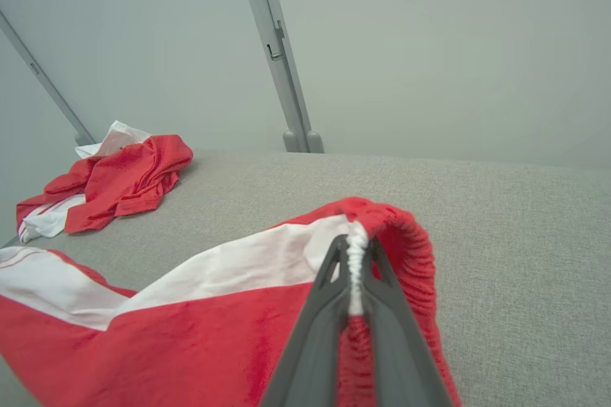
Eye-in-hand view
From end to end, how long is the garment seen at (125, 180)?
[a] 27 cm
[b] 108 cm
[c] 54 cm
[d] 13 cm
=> [a]
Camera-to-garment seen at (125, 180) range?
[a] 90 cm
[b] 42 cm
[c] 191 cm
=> [b]
